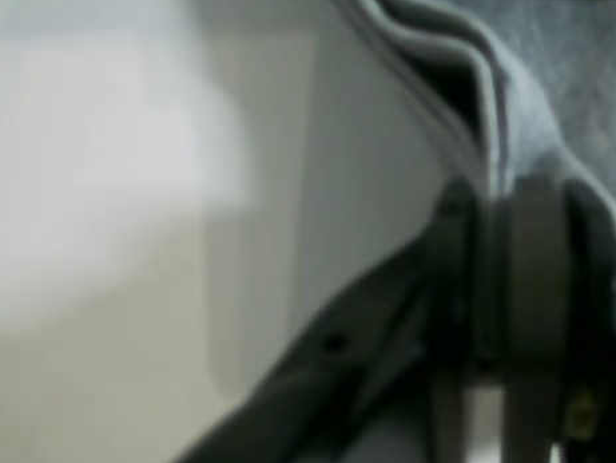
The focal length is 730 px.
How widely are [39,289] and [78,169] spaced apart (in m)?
0.02

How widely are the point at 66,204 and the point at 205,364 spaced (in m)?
0.03

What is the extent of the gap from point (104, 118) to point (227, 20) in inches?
1.01

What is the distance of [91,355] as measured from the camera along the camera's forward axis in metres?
0.12

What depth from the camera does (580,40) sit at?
114 millimetres

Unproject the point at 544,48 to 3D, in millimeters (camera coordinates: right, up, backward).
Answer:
(38, 30, -115)

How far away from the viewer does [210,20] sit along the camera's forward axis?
0.13 m

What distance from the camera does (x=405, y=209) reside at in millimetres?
116

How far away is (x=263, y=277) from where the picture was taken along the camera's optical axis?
120mm

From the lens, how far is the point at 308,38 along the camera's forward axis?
0.13m

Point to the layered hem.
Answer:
[491,130]

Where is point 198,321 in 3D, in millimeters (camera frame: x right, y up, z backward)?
(-16, -14, -120)

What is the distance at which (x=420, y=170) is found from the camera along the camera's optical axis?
114mm

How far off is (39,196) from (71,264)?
1.3cm

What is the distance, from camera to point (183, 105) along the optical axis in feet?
0.43
